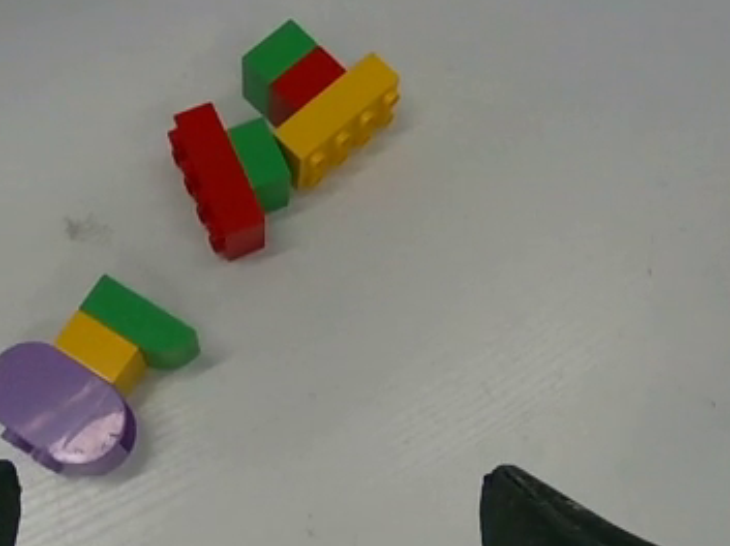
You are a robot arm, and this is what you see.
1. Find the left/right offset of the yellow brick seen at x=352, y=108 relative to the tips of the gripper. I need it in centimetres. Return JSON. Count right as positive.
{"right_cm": 4.0}
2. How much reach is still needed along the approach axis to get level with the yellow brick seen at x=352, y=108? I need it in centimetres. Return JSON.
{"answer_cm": 24.8}
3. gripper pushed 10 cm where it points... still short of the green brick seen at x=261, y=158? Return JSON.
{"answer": true}
